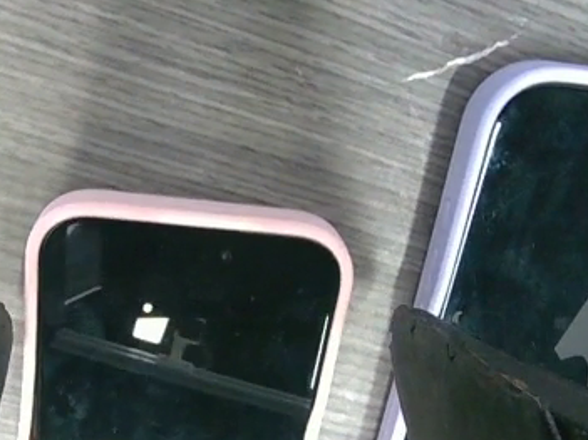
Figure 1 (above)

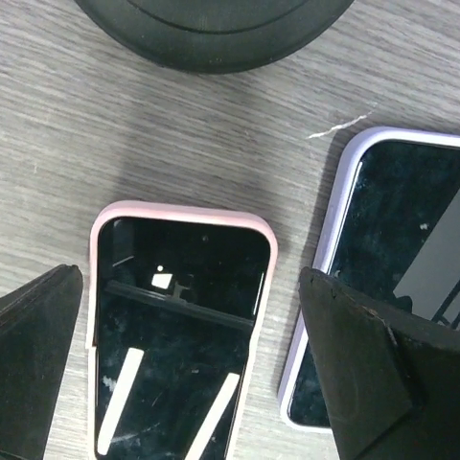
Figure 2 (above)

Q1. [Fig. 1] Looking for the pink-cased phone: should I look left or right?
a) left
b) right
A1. a)

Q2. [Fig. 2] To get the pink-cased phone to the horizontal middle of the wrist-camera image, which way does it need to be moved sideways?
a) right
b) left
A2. a)

